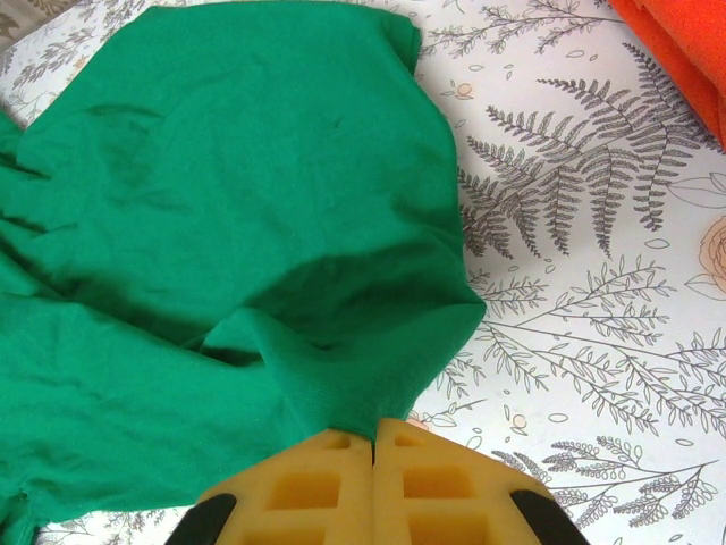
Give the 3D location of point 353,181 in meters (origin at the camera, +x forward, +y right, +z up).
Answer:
(0.256, -0.007, 0.052)

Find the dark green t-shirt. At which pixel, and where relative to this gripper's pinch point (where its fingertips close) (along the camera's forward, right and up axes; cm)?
[227,228], offset (18.9, -9.0, 6.3)

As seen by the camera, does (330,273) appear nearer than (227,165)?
Yes

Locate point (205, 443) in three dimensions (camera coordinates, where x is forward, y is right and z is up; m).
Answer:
(0.250, -0.091, -0.097)

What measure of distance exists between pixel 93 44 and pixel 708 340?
19.75 inches

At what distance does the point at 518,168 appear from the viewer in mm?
228

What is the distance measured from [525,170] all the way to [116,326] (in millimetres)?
259

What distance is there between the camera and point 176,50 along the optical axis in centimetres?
33.0

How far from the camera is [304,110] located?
0.279m

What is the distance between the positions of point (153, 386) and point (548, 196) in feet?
0.804

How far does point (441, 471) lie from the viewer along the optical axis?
2.80 inches

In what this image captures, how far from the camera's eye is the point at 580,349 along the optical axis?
0.199 m

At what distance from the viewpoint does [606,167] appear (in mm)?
213

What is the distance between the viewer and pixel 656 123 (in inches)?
8.22

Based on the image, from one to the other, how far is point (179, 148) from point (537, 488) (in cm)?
31.6

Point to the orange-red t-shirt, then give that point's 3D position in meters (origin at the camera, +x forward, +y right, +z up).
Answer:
(682,51), at (0.187, 0.135, 0.094)

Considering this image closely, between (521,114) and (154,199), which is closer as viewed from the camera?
(521,114)

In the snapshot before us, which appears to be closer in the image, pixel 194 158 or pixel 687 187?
pixel 687 187

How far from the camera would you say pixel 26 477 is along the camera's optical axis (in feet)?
0.926
